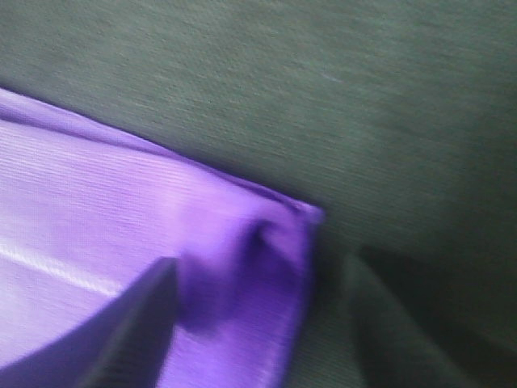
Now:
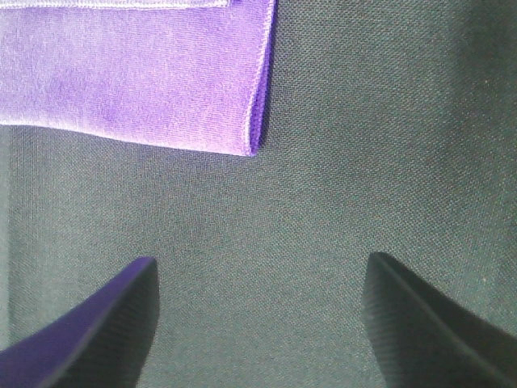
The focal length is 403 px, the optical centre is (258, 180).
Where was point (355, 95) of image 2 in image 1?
out of view
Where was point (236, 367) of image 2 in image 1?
out of view
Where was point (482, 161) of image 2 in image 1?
out of view
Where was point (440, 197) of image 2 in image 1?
out of view
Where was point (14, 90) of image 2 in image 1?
out of view
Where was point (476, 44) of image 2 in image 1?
out of view
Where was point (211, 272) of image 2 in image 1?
out of view
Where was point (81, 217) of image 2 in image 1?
out of view
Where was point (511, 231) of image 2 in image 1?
out of view
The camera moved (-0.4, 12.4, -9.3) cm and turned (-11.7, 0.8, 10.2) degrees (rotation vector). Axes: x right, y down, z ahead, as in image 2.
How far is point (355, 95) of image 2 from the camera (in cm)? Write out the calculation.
In image 1: out of view, so can't triangulate
Depth: about 23.5 cm
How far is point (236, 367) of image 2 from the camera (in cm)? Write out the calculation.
In image 1: out of view, so can't triangulate
Depth: about 29.5 cm
